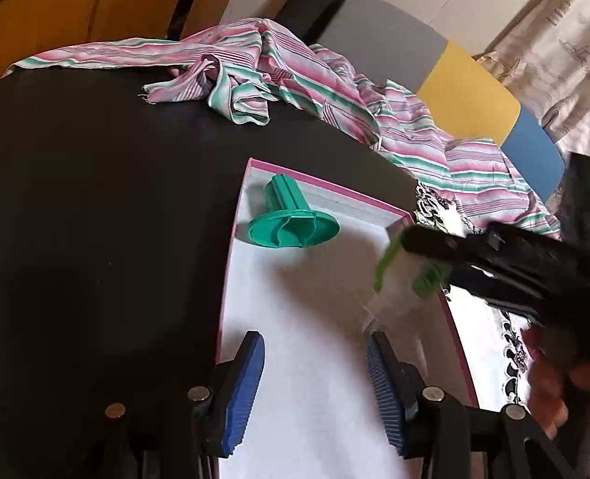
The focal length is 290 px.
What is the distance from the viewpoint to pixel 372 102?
68.3 centimetres

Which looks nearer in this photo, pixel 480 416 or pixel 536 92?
pixel 480 416

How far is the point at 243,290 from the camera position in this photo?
196mm

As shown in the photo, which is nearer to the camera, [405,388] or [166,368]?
[405,388]

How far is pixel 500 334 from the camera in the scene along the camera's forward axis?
29.6 centimetres

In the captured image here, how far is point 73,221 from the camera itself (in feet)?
0.570

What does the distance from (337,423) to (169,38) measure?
3.858 ft

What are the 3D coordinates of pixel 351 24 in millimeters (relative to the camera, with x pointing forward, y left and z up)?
(764, -173, 737)

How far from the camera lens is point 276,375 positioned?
0.535 ft

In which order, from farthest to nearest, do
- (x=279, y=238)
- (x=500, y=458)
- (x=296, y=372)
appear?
(x=279, y=238)
(x=296, y=372)
(x=500, y=458)

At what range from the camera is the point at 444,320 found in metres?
0.222

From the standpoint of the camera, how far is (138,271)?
17.6 cm

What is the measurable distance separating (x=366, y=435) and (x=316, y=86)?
0.580 m

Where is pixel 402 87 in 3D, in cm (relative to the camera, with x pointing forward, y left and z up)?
(76.6, -32.4, 48.1)

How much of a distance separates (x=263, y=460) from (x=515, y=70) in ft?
4.613

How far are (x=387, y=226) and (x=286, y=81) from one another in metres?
0.304

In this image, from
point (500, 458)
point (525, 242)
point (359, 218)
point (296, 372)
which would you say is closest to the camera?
point (500, 458)

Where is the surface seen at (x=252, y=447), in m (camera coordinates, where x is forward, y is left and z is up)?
(0.126, 0.025, -0.112)

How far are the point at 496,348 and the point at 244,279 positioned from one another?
1.019 ft

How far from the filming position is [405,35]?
0.750m

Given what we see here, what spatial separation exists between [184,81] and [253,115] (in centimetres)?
10.6

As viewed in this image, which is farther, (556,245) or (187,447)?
(556,245)

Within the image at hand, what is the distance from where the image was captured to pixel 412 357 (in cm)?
21.1
